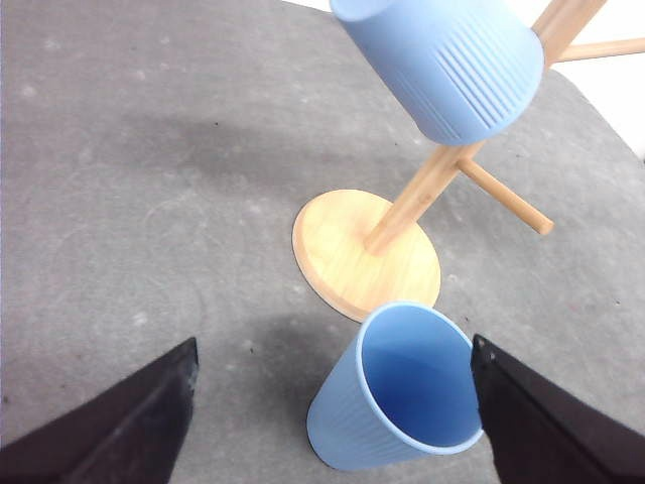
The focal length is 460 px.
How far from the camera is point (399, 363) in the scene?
31.2 cm

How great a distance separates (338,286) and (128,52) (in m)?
0.329

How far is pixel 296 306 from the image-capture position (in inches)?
14.72

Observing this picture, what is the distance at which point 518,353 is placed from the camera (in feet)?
1.457

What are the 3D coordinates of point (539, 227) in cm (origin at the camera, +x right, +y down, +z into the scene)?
(12.3, -0.8, 27.8)

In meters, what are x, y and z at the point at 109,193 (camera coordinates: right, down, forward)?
(-0.180, -0.038, 0.366)

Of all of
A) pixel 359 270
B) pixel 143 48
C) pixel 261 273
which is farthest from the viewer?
pixel 143 48

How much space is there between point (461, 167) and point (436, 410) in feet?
0.547

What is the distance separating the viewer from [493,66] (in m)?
0.236

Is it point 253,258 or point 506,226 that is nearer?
point 253,258

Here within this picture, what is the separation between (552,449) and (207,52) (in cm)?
54.7

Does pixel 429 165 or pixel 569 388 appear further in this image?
pixel 569 388

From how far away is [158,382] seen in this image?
0.100m

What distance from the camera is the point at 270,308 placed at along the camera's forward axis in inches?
14.29

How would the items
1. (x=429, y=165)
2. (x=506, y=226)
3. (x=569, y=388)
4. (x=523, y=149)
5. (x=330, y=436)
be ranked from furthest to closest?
1. (x=523, y=149)
2. (x=506, y=226)
3. (x=569, y=388)
4. (x=429, y=165)
5. (x=330, y=436)

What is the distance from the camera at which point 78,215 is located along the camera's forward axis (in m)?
0.343

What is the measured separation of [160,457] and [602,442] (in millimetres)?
88

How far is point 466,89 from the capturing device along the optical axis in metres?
0.238

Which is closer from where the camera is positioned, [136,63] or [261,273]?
[261,273]

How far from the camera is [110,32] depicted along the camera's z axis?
18.94 inches

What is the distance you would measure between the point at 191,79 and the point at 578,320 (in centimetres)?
49.9

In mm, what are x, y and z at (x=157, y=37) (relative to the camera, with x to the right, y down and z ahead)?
(-196, -225, 509)

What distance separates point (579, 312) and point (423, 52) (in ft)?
1.383
